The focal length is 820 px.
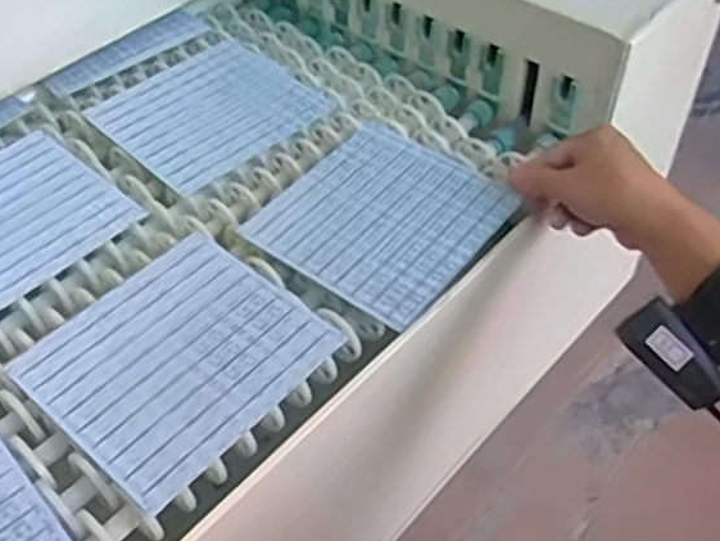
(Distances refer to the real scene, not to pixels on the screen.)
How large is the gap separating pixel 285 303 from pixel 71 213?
0.627ft

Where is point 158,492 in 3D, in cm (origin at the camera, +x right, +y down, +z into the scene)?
(-11.2, 12.3, 45.9)

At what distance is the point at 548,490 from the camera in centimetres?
150.8

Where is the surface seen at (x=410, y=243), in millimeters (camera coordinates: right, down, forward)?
(36, -20, 590)

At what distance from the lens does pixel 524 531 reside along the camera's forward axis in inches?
58.19

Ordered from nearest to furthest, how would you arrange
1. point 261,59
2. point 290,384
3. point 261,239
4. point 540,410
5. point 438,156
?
point 290,384 → point 261,239 → point 438,156 → point 261,59 → point 540,410

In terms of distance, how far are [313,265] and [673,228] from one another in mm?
239

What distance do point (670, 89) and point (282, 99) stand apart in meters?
0.436

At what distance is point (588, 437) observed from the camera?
60.46 inches

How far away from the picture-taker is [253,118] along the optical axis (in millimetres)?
691

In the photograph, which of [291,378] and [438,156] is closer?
[291,378]

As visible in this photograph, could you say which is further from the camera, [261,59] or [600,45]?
[261,59]

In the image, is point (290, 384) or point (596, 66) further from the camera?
point (596, 66)

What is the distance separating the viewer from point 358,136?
0.676 meters

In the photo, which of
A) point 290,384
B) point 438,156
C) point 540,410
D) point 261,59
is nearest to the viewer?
point 290,384

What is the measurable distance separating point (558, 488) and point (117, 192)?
1.135 meters

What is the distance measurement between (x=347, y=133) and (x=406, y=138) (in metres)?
0.051

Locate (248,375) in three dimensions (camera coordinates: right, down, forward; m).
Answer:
(-0.070, 0.065, 0.512)

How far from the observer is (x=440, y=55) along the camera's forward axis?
73.6cm

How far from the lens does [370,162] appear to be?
65.3 cm

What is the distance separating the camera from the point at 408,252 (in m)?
0.584

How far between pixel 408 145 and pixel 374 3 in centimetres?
17.2

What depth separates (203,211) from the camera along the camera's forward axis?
24.94 inches
